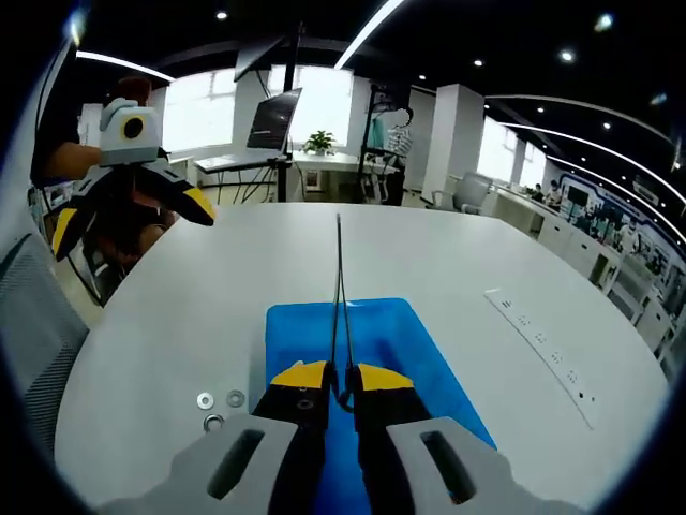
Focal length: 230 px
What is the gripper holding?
A thin, dark, wire-like object
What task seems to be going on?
The gripper seems to be handling a thin dark object above a blue tray or mat on the table.
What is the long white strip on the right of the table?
It looks like a power strip with a row of sockets.
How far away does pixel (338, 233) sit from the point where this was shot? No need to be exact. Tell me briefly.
0.4 m from the camera.
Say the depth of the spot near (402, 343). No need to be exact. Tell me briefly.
Maybe 0.2 m.
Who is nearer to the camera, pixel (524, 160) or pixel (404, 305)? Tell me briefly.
Should be pixel (404, 305).
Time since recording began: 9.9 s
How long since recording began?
9.9 s
